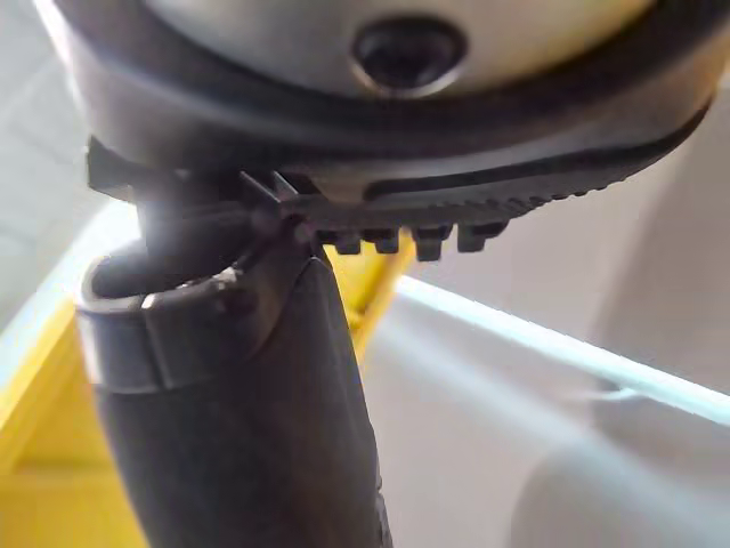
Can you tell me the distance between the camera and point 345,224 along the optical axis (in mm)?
79

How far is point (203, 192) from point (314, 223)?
24mm

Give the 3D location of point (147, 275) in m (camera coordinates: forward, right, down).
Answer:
(0.059, -0.039, -0.001)

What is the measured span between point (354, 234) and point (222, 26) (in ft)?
0.186

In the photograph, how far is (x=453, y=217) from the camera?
76 millimetres

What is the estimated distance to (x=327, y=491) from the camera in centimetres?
6.9

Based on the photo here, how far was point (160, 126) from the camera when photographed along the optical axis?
4.9cm

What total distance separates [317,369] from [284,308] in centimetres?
1.4

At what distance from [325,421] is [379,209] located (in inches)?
1.73

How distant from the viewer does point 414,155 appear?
2.06 inches

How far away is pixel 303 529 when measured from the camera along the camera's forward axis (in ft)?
0.215

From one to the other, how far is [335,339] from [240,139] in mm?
41

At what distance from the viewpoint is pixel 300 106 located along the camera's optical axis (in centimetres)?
4.8

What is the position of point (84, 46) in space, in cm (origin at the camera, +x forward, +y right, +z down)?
(4.3, -3.7, -3.0)

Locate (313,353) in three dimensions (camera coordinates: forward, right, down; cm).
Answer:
(6.5, -1.1, 1.4)

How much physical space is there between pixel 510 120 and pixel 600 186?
0.103ft

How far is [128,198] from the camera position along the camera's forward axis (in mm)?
60

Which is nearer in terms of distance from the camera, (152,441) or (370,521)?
(152,441)

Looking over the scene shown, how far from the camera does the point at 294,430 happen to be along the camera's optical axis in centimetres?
6.2
